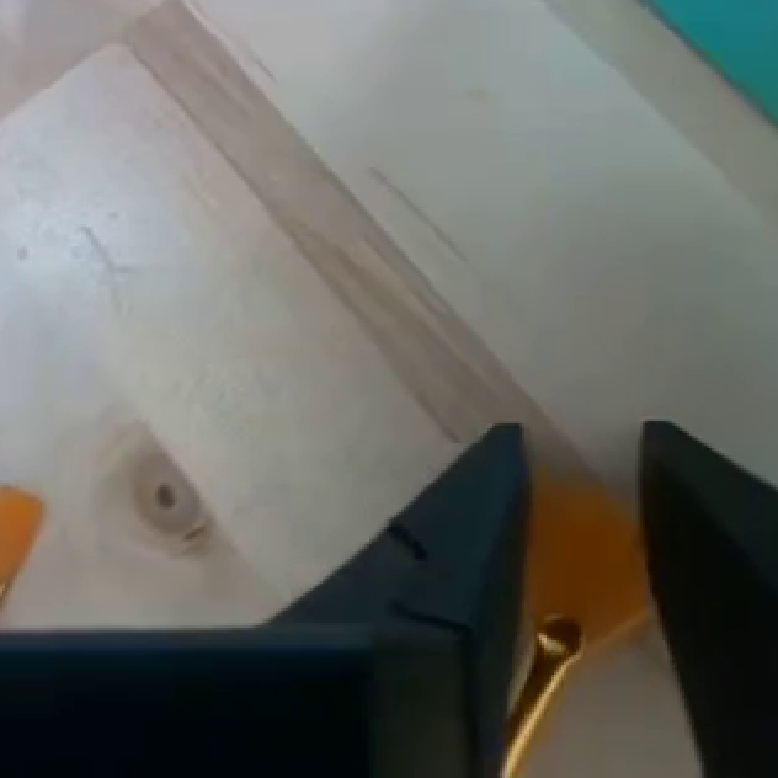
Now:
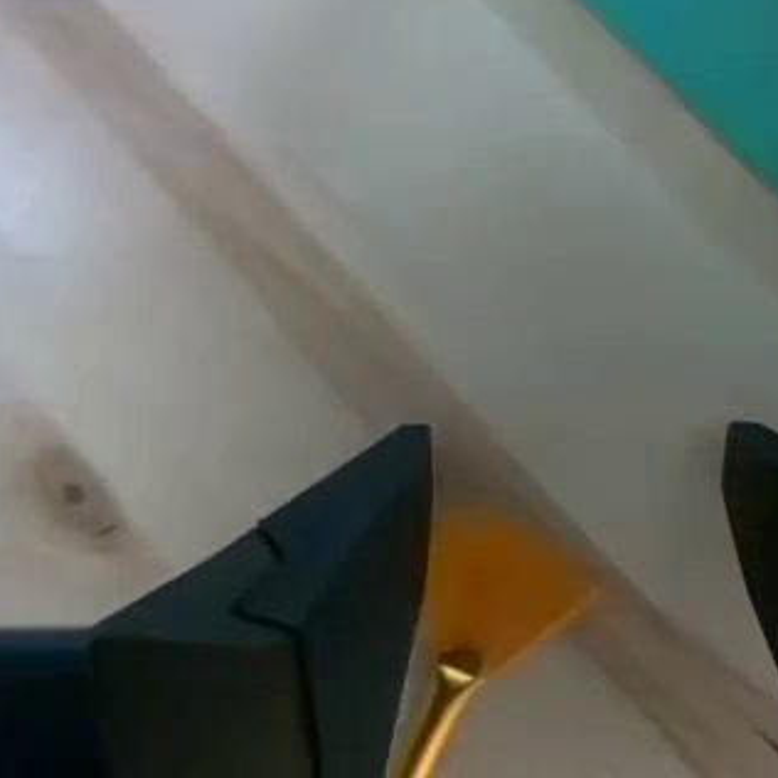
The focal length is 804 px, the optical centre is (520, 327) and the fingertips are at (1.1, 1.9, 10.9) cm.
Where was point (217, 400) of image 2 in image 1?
[306, 403]
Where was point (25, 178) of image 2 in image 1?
[131, 194]
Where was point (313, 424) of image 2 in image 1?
[393, 426]
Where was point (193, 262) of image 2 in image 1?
[284, 273]
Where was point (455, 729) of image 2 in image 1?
[553, 701]
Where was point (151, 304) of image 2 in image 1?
[245, 311]
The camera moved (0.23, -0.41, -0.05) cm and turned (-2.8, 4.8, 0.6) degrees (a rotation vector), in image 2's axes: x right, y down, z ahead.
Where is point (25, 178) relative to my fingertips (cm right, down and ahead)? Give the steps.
Match in image 1: (131, 194)
Lens distortion: small
With the camera's turn undone = (131, 194) rotated by (2.8, -4.8, -0.6) degrees = (38, 151)
Shift in y = 151 - 178 = -27 px
Pixels from centre = 151 - 327 = -176 px
Depth = (focal length * move down - pixels from centre * move ahead) / shift = (804 * (-0.41) - (-176) * (-0.05)) / (-27) = (-329.64 - 8.8) / (-27) = -338.44 / (-27) = 12.5 cm
Right of the camera ≈ -7.8 cm
Down from the camera ≈ -2.4 cm
From the fingertips = (right, down, depth) - fingertips = (-7.8, -2.4, 12.5) - (1.1, 1.9, 10.9) = (-8.9, -4.3, 1.6) cm
Between the fingers? no
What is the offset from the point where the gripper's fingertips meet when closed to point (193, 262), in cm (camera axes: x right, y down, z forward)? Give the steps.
Match in image 1: (284, 273)
Lens distortion: small
With the camera's turn undone = (284, 273) rotated by (2.8, -4.8, -0.6) degrees = (207, 234)
Shift in y = 234 - 262 = -28 px
Pixels from centre = 234 - 327 = -93 px
Depth = (focal length * move down - pixels from centre * move ahead) / shift = (804 * (-0.41) - (-93) * (-0.05)) / (-28) = (-329.64 - 4.65) / (-28) = -334.29 / (-28) = 11.9 cm
Right of the camera = (x - centre x) * depth / focal length = (193 - 520) * 11.9 / 804 = -4.8 cm
Down from the camera = (y - centre y) * depth / focal length = (262 - 327) * 11.9 / 804 = -1.0 cm
From the fingertips = (right, down, depth) - fingertips = (-4.8, -1.0, 11.9) - (1.1, 1.9, 10.9) = (-5.9, -2.9, 1.0) cm
Between the fingers? no
